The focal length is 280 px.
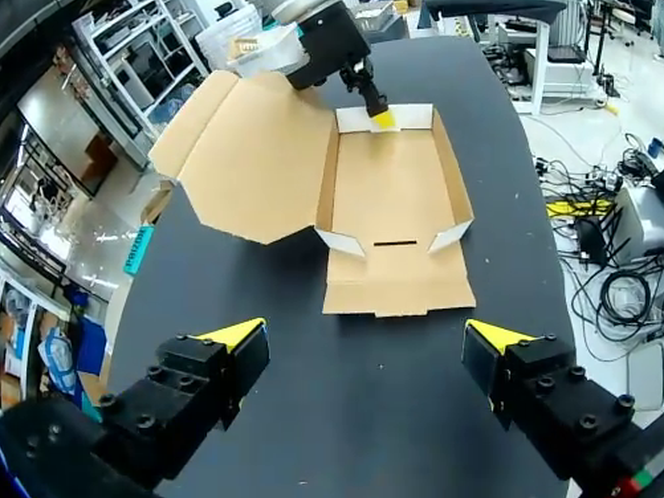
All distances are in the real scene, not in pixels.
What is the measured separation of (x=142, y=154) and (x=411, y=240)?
3.537 metres

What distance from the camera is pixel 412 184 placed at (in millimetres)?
319

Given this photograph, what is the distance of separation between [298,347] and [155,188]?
2.876 metres

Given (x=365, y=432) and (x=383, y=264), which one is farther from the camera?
(x=383, y=264)

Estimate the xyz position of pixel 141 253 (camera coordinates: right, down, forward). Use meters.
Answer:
(-1.259, 0.059, 1.529)

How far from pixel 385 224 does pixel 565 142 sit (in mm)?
1486

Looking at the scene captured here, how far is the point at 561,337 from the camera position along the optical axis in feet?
0.599

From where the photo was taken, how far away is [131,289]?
1.465 ft

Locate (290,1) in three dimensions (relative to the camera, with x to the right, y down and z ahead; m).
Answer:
(-0.054, -0.253, 0.205)

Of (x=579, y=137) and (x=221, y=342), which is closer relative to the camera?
(x=221, y=342)

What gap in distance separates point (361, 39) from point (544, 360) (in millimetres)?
327

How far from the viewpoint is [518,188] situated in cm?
26.5

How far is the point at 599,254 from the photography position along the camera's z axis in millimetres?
659

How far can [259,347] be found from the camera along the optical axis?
109mm

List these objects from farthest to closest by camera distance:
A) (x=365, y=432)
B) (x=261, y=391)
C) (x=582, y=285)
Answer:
1. (x=582, y=285)
2. (x=261, y=391)
3. (x=365, y=432)

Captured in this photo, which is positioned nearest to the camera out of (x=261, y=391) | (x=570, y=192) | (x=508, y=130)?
(x=261, y=391)

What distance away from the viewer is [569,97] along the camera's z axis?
107.3 cm

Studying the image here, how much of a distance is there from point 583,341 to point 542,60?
4.407ft

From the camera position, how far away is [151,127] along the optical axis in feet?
7.712

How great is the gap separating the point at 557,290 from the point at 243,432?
35.7 centimetres

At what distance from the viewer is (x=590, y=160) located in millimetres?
925

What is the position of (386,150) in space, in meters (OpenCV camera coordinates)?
(0.072, -0.134, 0.358)

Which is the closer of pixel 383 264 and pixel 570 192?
pixel 383 264
